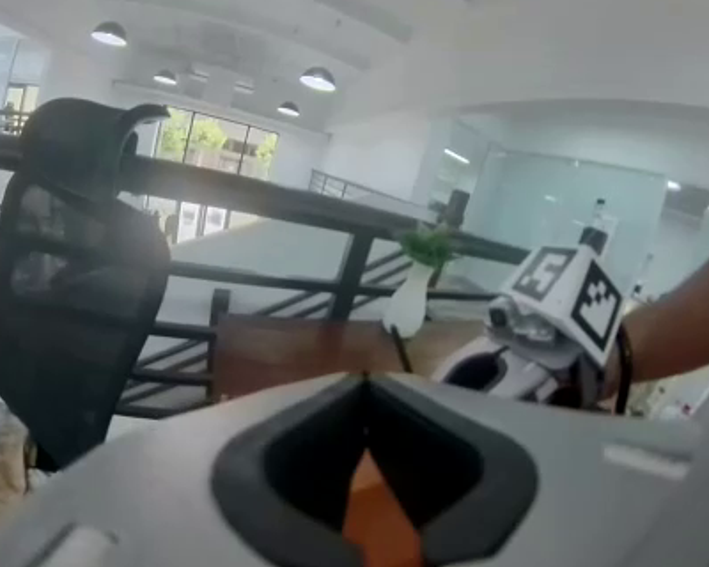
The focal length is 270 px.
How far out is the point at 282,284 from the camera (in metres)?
0.681

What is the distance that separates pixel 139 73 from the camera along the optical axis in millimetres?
3901

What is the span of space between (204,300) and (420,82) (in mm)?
3802

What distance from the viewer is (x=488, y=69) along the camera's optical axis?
2.075 metres

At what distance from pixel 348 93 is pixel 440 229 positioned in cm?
636.5

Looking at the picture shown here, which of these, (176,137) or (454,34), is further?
(176,137)

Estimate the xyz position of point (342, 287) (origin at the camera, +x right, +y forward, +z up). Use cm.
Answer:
(-3.2, 74.7, -1.3)

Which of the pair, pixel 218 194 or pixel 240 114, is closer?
pixel 218 194

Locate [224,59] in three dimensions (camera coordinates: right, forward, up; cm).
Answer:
(-293.6, 432.7, 485.7)

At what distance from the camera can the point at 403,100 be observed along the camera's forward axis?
11.129 feet

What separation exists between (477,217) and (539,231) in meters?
1.109

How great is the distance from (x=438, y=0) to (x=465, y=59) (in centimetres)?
107.1

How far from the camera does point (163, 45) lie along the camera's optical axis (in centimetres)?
362.9

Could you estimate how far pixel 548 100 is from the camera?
5.132 ft

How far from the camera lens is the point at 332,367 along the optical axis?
526 mm

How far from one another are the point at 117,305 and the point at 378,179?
446.1 centimetres

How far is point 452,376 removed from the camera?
23.0 centimetres

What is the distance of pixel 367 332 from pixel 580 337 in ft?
1.819

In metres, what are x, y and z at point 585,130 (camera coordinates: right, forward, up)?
(3.114, 2.523, 1.935)

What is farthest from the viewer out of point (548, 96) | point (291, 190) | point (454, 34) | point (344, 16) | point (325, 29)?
point (325, 29)

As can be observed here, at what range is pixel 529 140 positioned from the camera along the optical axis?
3.333 m

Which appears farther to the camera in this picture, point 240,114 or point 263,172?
point 263,172

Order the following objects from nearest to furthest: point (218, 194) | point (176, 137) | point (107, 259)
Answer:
point (107, 259), point (218, 194), point (176, 137)
